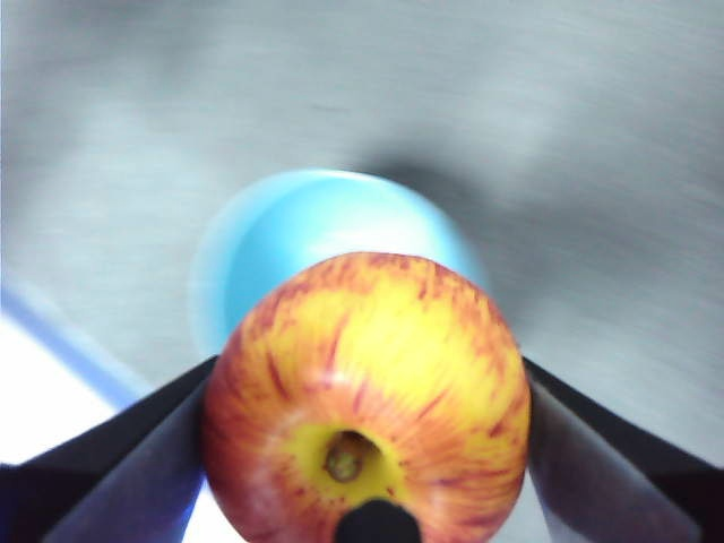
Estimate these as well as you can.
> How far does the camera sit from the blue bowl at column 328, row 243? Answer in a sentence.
The depth of the blue bowl at column 328, row 243 is 10.6 inches.
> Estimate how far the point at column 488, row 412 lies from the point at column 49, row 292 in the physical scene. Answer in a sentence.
A string stretched from the point at column 49, row 292 to the point at column 488, row 412 would measure 12.9 inches.
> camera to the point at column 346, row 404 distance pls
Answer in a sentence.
The point at column 346, row 404 has a depth from the camera of 3.5 inches.
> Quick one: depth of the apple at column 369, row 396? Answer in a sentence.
The distance between the lens and the apple at column 369, row 396 is 3.5 inches.
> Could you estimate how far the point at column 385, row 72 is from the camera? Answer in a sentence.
Looking through the camera, the point at column 385, row 72 is about 10.3 inches away.
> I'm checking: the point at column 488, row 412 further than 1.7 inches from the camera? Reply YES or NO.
YES
